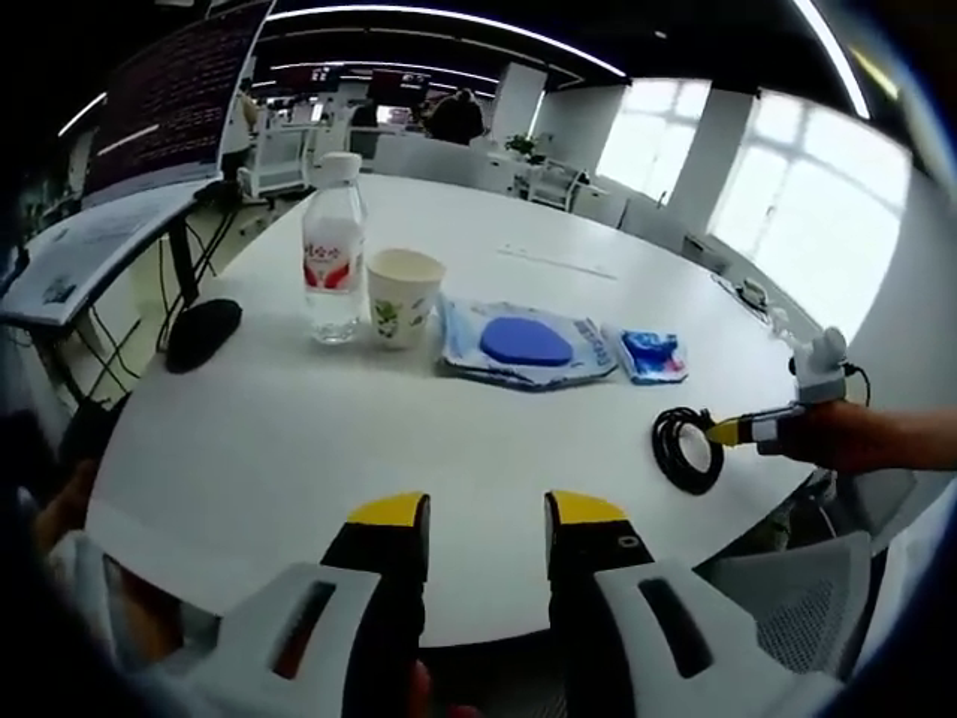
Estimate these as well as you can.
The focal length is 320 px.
Input: Picture this frame reflected across its horizontal center line. On which side of the small blue packet at pixel (649,355), right or left, does the paper cup land?
1) left
2) right
Output: 1) left
Input: Moving from the paper cup to the small blue packet at pixel (649,355), does the horizontal pixel coordinate increase?
1) no
2) yes
Output: 2) yes
